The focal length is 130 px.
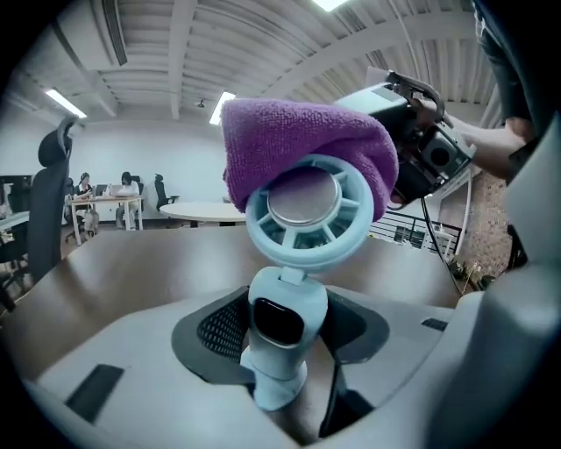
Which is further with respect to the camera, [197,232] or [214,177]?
[214,177]

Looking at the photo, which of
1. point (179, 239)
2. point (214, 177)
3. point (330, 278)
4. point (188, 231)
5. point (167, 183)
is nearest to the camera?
point (330, 278)

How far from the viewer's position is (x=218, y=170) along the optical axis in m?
3.24

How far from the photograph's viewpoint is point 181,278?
0.20 metres

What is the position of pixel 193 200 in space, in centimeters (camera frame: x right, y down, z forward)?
(-221.1, -59.0, 306.0)

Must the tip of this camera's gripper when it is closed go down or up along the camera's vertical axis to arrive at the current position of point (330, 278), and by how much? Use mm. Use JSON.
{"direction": "down", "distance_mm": 69}

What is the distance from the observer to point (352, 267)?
33.4cm

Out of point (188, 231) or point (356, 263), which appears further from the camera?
point (188, 231)

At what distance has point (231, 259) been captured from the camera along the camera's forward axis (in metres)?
0.30

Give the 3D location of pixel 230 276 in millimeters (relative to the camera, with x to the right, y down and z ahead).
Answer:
(-93, 102, 237)

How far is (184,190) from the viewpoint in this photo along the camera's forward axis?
112.79 inches

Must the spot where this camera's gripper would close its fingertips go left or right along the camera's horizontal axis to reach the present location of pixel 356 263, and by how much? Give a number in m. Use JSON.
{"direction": "right", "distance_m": 0.219}

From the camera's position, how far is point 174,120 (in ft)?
7.17

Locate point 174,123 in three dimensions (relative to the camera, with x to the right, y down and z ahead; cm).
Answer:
(-246.7, -236.9, 221.1)

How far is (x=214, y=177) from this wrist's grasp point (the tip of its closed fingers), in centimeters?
377.9

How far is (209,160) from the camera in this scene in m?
3.04

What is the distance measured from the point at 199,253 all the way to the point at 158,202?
3.23m

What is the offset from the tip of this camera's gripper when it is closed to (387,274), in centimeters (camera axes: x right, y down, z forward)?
(28.8, 8.9, 18.5)

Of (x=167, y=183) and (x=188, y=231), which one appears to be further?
(x=167, y=183)

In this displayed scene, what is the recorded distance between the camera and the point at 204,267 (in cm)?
24.8

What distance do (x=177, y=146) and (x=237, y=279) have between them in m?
3.77

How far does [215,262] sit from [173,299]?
0.421ft

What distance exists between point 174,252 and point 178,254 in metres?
0.02

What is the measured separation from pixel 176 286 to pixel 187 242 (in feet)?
0.66

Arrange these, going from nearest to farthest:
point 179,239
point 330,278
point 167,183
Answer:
point 330,278
point 179,239
point 167,183

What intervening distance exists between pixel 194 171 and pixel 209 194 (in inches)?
28.08

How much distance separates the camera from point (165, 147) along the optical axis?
2.29m
